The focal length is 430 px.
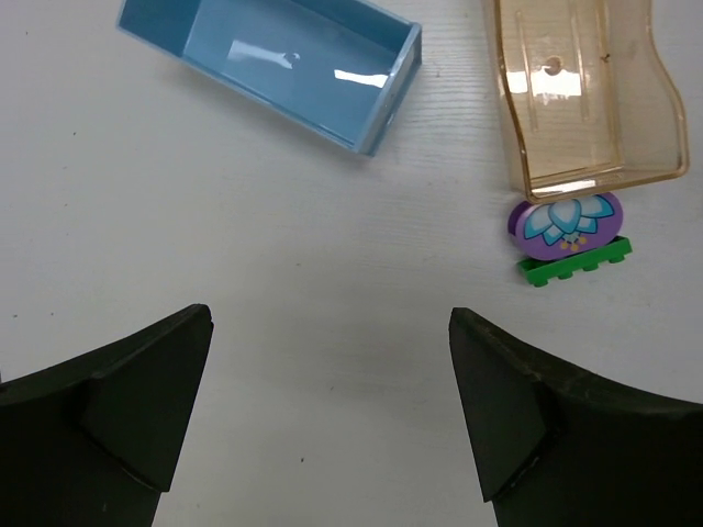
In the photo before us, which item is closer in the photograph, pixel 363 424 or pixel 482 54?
pixel 482 54

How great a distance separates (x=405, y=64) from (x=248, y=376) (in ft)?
0.89

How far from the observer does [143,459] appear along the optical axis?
10.2 cm

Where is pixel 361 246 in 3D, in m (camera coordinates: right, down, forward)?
(0.014, -0.016, 0.329)

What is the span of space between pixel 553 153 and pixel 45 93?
1.311 ft

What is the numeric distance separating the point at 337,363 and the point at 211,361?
11.3cm

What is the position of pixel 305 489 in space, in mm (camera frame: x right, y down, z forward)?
(-33, 199, 385)

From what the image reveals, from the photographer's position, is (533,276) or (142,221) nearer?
(533,276)

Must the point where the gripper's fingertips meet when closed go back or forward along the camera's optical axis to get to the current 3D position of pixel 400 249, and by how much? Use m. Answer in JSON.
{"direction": "forward", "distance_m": 0.175}

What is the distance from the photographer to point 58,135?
0.36 m

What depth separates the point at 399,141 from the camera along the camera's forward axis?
308 mm

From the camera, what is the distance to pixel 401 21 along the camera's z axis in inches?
8.97

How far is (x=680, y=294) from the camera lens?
0.962 feet

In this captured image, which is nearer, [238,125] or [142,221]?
[238,125]

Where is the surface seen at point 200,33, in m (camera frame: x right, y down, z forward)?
(-0.105, -0.172, 0.314)

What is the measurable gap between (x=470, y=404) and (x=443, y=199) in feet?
0.69

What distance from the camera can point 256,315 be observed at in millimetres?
358

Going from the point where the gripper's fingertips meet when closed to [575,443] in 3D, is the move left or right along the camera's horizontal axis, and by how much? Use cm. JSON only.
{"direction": "right", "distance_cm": 4.2}

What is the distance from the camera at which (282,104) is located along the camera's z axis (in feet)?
1.03

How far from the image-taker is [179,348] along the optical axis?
4.89 inches

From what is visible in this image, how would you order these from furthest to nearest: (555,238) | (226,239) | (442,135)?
(226,239) > (442,135) > (555,238)

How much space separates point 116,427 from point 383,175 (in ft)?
0.85

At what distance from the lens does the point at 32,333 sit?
16.09 inches

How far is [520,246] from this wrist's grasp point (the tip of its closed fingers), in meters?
0.18

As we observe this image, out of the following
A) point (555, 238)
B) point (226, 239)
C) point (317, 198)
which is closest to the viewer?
point (555, 238)

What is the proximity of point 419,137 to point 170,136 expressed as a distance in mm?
194

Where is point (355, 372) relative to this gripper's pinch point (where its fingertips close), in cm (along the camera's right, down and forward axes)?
(1.5, 6.9, 20.2)
